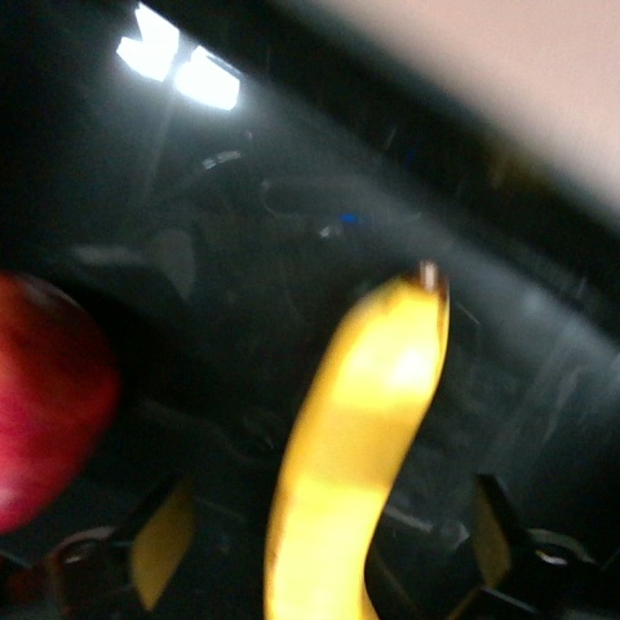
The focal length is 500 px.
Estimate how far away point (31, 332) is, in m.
0.139
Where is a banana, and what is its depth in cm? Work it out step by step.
Location: (366, 403)
Edge pixels: (294, 427), (404, 455)
Apparent size = sqrt((404 - 294)^2 + (455 - 427)^2) = 114 px
Physical size ≈ 3.6 cm
Distance from the camera = focal length * physical size / apparent size = 500 * 3.6 / 114 = 15.8 cm
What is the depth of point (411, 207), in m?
0.176
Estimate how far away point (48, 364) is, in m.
0.138
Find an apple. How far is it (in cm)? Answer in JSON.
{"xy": [32, 381], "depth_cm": 13.3}
